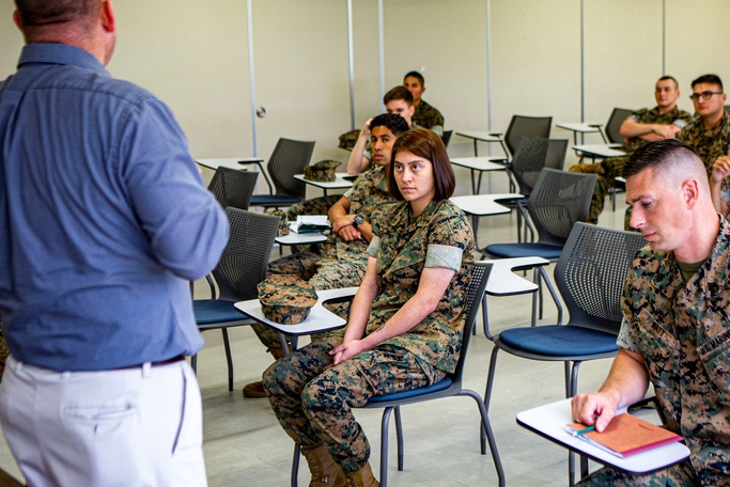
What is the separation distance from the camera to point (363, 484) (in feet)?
10.9

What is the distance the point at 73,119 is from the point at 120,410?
488mm

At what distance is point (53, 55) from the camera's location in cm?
175

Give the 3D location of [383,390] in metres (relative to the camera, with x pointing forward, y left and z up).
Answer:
(3.22, -0.06, -0.46)

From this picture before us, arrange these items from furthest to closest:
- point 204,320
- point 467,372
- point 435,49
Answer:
point 435,49, point 467,372, point 204,320

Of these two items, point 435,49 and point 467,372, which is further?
point 435,49

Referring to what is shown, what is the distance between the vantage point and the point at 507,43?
407 inches

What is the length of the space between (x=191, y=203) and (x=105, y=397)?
0.36m

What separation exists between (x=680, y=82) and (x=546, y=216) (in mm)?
6981

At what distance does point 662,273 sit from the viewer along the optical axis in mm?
2389

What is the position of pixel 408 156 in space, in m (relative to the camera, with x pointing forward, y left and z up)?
(3.47, -0.15, 0.30)

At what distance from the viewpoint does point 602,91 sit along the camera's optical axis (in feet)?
36.6

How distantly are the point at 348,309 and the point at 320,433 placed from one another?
89cm

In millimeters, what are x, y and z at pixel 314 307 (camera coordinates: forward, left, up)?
(3751, 183, -233)

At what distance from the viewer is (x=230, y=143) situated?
348 inches

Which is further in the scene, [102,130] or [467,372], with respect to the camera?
[467,372]

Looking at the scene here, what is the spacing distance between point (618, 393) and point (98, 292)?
4.18 feet

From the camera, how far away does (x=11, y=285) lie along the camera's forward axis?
5.79 ft

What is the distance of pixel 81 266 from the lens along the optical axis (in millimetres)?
1704

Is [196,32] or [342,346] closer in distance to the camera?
[342,346]

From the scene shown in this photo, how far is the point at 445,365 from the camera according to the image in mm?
3330

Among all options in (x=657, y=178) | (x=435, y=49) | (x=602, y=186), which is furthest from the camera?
(x=435, y=49)

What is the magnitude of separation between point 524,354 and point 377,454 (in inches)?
30.1
